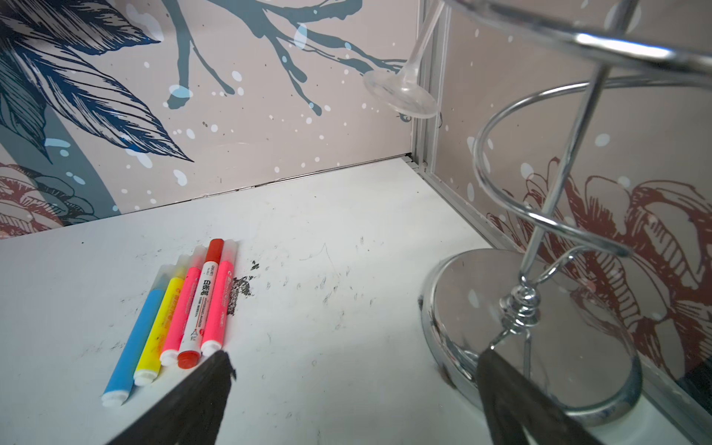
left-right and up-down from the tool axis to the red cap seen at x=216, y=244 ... Left by 6.5 inches / down by 3.0 inches
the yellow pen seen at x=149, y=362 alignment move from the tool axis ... Left by 6.5 inches / down by 4.0 inches
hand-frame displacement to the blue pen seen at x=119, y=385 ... Left by 6.9 inches / down by 4.0 inches / forward by 2.2 inches
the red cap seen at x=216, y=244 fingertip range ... 10.5 inches
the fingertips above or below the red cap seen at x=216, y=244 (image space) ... Below
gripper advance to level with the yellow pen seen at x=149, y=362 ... 2.8 inches
